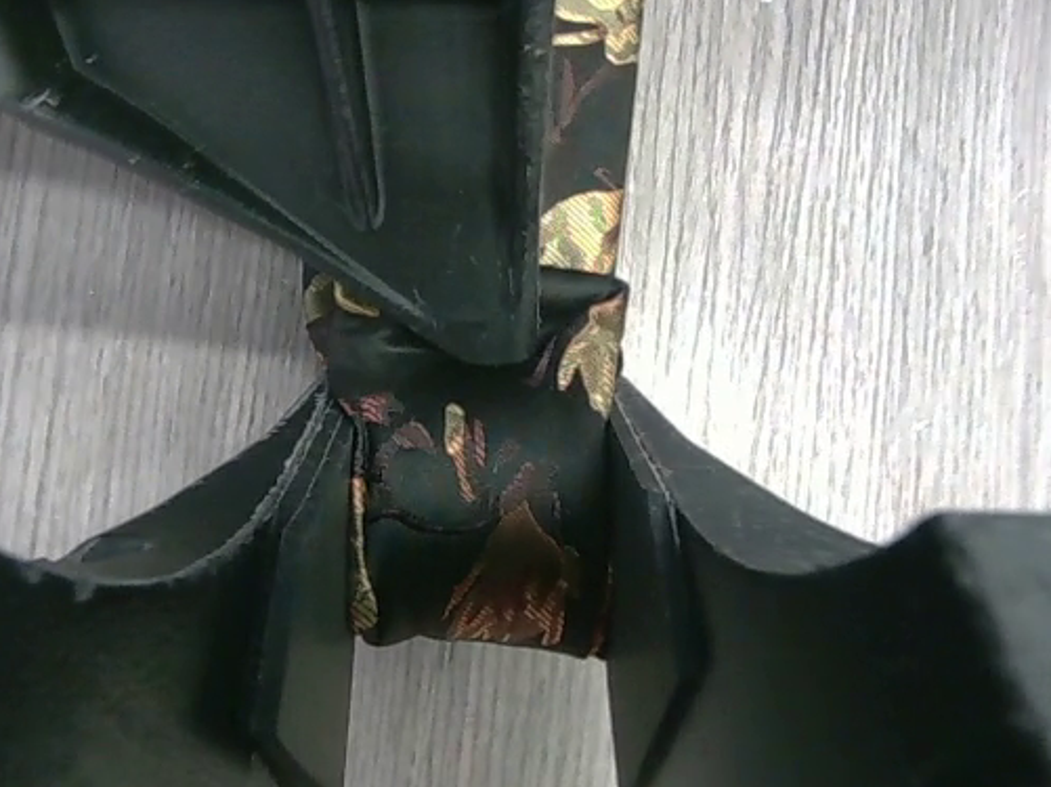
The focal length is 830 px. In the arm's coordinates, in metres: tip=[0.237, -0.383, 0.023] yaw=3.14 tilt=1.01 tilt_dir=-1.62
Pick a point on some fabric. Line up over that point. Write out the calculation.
Fabric: at (481, 500)
Going straight down, the gripper lands at: (480, 395)
Error right in the image: about -0.002 m
Error up in the image: about -0.015 m
Image right, in the arm's axes = (cos(yaw), sin(yaw)) = (cos(3.14), sin(3.14)) = (-1.000, 0.002)
Image up, in the arm's axes = (-sin(yaw), cos(yaw)) = (-0.002, -1.000)
Move = error right * image right + error up * image up = -0.002 * (-1.000, 0.002) + (-0.015) * (-0.002, -1.000) = (0.002, 0.015) m
Target = tip + move = (0.237, -0.383) + (0.002, 0.015) = (0.239, -0.368) m
Length of the move = sqrt(0.002^2 + 0.015^2) = 0.015 m
Lined up to begin with (within 0.02 m)? 0.015 < 0.02, so yes
